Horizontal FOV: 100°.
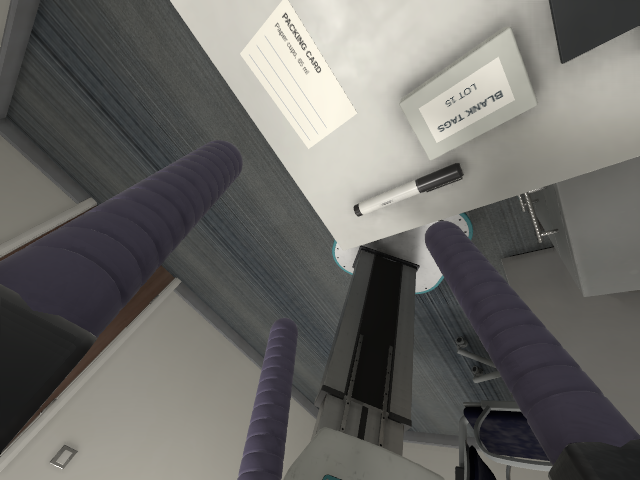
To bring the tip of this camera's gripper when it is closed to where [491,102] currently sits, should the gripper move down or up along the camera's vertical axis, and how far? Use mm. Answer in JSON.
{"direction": "up", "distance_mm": 129}

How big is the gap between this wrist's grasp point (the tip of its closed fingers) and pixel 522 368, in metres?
0.095

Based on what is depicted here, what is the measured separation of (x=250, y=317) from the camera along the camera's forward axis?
235.0 cm

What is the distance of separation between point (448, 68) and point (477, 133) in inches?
2.62

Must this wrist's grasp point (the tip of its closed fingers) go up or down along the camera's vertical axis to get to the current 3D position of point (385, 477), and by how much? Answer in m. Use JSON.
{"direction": "down", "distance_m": 0.391}

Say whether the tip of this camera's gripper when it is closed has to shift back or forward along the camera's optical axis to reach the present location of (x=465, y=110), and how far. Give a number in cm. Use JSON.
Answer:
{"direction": "forward", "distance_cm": 11.4}

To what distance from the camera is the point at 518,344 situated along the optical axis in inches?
2.75

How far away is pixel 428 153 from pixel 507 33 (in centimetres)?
10.8

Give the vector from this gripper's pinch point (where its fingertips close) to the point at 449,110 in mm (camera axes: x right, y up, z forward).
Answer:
(125, 128, 118)

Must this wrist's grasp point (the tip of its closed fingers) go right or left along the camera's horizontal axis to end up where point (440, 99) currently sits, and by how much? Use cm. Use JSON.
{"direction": "right", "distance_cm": 11.5}

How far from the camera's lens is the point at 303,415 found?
2.983 meters

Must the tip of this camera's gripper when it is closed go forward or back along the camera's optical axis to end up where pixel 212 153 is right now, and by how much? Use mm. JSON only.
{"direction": "back", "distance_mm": 49}

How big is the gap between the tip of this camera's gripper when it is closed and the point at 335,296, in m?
1.744

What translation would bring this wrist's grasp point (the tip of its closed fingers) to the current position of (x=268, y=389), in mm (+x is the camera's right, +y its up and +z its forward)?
(-23, -67, -15)

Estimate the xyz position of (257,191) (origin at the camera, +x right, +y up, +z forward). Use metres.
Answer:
(-0.347, 0.269, 1.493)

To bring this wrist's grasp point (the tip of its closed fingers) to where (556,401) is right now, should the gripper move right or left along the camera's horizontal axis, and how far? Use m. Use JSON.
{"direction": "right", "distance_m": 0.052}

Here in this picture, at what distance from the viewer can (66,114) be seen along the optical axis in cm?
156.7

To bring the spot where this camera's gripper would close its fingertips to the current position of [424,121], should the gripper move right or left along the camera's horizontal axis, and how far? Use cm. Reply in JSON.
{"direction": "right", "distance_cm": 10.6}

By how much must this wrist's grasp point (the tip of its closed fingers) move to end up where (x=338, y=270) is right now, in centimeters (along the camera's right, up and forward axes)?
(11.6, -18.7, 153.8)

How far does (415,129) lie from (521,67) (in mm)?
93
